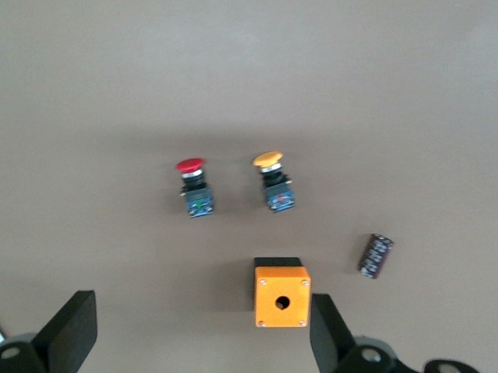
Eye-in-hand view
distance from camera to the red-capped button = 0.501 m
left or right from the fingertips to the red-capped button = left
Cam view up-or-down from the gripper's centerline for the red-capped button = up
